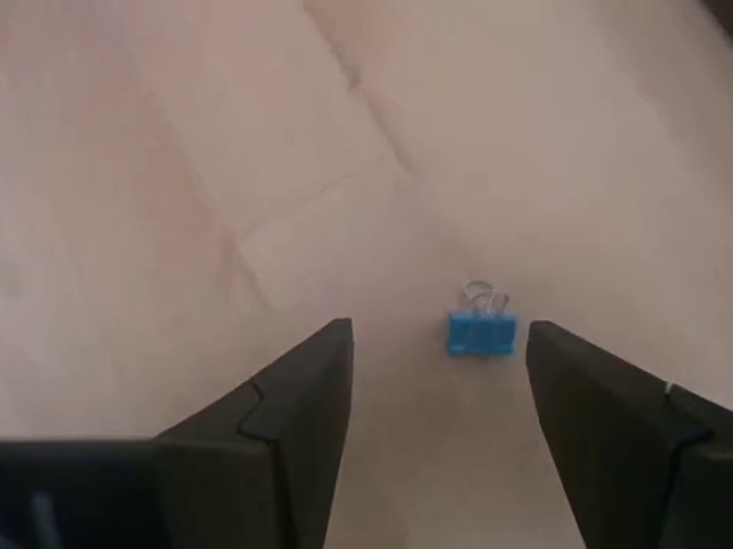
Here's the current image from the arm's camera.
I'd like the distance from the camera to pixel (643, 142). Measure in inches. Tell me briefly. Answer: Looks like 5.1 inches.
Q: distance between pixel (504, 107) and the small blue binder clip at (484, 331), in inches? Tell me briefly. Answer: Looks like 2.4 inches.
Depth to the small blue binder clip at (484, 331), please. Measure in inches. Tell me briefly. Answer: Roughly 4.7 inches from the viewpoint.
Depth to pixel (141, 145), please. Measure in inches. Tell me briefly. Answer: Looks like 5.0 inches.
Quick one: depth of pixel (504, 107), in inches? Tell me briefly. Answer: Depth: 5.1 inches.
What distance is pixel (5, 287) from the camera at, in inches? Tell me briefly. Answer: Depth: 4.8 inches.
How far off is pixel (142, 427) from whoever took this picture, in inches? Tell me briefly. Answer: 4.6 inches or so.
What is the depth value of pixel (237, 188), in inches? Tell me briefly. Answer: About 5.0 inches.
